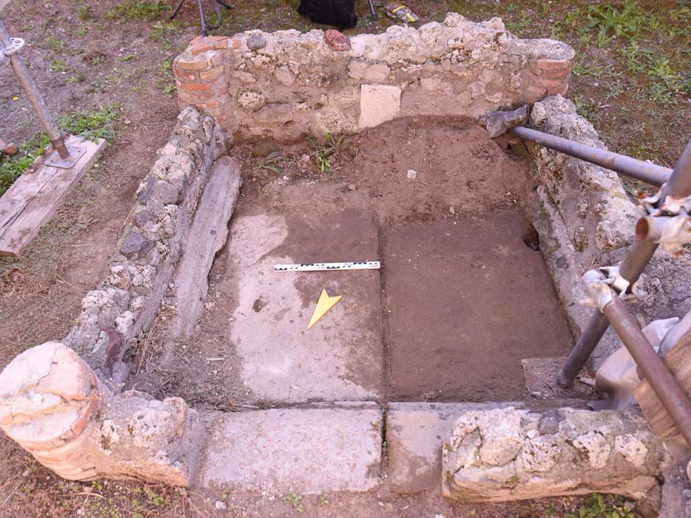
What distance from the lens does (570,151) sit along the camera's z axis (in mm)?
3314

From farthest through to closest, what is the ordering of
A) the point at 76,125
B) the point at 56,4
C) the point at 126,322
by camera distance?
the point at 56,4
the point at 76,125
the point at 126,322

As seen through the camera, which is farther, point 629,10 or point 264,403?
point 629,10

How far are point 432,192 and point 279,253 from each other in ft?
4.59

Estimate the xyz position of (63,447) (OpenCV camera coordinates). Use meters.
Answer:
(-1.26, 0.84, 2.32)

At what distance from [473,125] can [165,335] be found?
3.01 metres

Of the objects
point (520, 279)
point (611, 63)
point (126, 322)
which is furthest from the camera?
point (611, 63)

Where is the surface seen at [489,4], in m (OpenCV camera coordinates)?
(1.93, -3.41, 6.96)

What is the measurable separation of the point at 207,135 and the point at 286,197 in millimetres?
830

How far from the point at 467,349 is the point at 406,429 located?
0.87 metres

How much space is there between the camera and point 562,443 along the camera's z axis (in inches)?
90.4

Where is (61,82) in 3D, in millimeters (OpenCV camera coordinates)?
(-3005, -1874, 5526)

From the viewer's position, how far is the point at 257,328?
11.9 feet

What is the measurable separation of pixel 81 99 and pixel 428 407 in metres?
4.62

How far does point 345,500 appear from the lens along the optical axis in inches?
101

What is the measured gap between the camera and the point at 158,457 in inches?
94.3

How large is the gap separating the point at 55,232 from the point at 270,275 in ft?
5.51

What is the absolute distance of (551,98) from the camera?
4.25 metres

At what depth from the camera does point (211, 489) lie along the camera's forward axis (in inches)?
102

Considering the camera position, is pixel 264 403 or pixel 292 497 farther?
pixel 264 403

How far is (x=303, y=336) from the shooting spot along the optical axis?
357cm

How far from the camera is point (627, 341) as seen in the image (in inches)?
83.2

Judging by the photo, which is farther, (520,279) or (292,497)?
(520,279)
